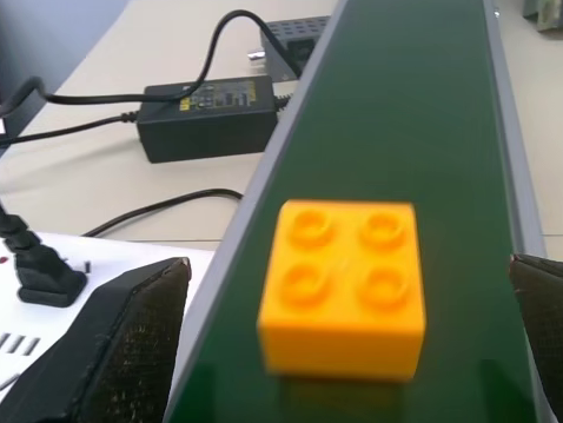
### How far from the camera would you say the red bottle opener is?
Not in this picture.

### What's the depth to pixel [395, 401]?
3.9 in.

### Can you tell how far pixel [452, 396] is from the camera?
3.9 in.

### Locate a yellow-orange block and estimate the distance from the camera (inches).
[342, 286], 3.8 in

